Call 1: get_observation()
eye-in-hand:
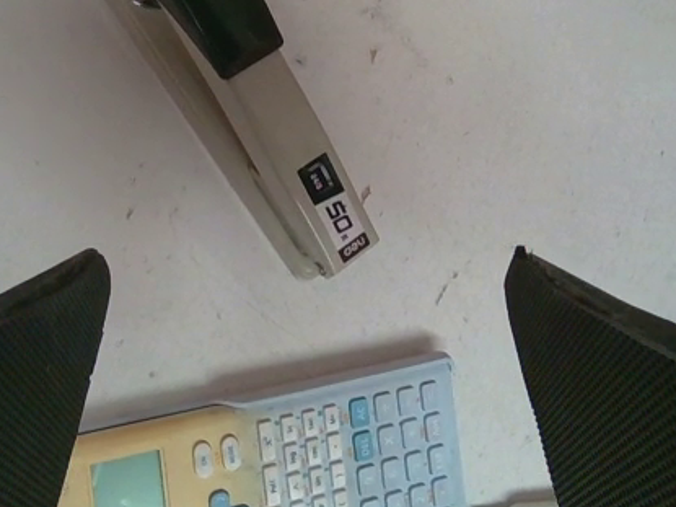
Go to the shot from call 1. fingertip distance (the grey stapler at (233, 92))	8.1 cm
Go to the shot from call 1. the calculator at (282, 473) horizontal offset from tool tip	Left: 1.0 cm
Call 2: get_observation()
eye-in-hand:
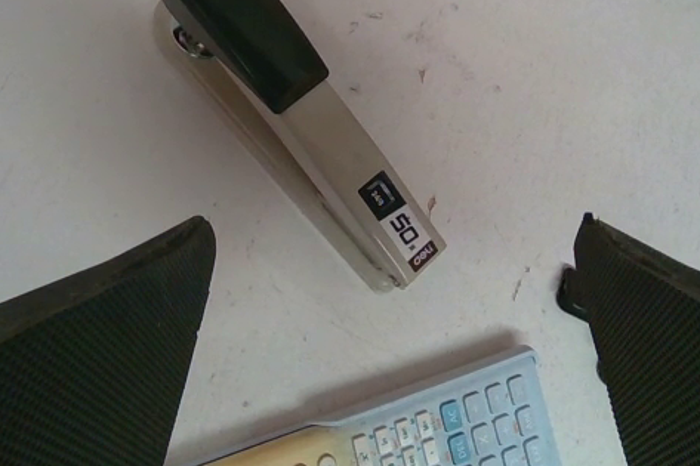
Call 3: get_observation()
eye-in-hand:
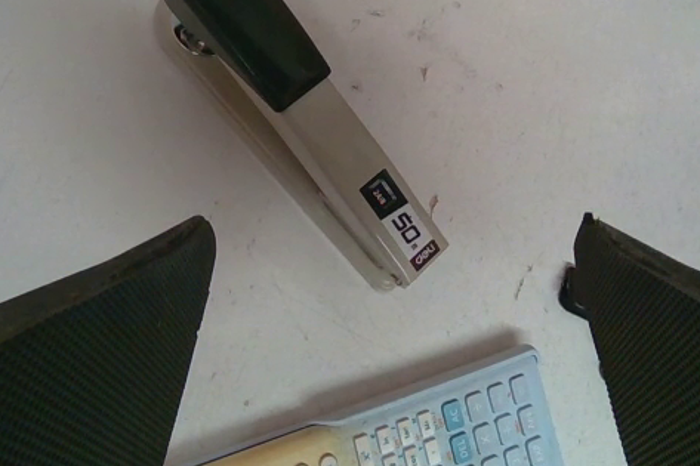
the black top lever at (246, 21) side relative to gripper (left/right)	Left
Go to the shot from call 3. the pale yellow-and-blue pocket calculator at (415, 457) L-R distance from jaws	Right: 0.8 cm
